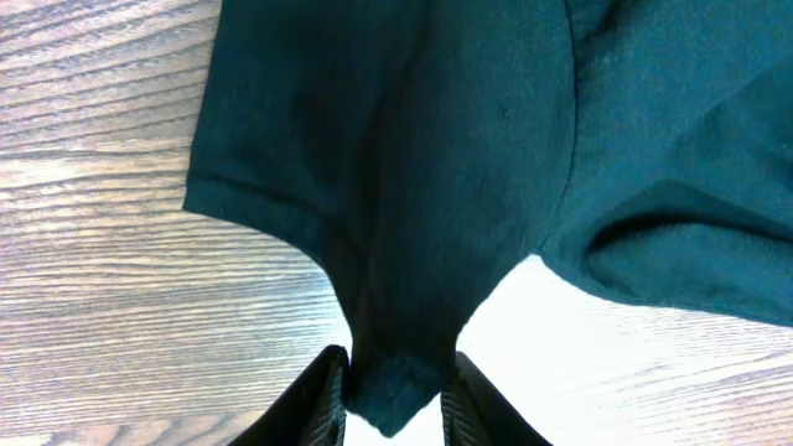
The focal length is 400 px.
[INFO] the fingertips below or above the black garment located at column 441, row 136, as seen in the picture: Below.
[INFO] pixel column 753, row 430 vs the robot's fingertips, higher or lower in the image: Lower.
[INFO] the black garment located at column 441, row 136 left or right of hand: Right.
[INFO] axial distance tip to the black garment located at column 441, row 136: 2.8 in.
